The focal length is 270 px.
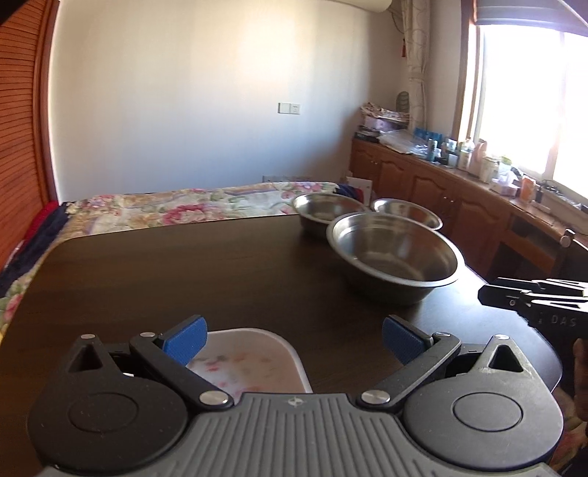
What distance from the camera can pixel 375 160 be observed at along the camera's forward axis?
6.222 feet

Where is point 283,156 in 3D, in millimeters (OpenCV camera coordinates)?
(-116, -764, 2036)

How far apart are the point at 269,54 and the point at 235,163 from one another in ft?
2.90

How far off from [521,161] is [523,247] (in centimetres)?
73.1

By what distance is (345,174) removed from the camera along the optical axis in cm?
227.9

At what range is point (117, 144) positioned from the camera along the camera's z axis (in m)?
1.53

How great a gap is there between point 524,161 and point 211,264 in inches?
71.08

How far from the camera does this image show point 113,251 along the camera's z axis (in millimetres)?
328

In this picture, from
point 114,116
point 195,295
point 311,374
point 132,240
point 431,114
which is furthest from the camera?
point 431,114

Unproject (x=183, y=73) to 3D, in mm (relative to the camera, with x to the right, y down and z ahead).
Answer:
(-789, -1249, 1459)

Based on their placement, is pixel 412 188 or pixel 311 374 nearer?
pixel 311 374

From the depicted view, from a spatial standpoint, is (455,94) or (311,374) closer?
(311,374)

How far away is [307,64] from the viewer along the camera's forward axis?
66.86 inches

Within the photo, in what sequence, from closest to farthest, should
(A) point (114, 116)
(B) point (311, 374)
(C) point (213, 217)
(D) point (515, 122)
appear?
(B) point (311, 374)
(C) point (213, 217)
(D) point (515, 122)
(A) point (114, 116)

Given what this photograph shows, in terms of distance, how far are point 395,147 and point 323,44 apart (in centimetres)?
100.6

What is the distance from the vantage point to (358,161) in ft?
6.93

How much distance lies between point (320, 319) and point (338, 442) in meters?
0.23

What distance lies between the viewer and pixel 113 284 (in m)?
0.27

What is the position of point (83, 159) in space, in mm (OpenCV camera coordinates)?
(-1587, -708, 1463)

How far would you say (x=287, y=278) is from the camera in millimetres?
321

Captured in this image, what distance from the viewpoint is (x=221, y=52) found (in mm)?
1464

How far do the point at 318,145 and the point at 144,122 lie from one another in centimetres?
135.3

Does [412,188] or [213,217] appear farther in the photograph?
[412,188]
